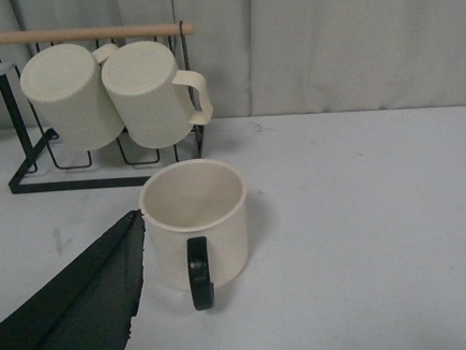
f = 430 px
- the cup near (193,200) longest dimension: 11.9 centimeters
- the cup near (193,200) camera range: 44.1 centimeters
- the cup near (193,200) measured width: 8.1 centimeters
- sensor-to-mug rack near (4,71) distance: 45.1 centimeters
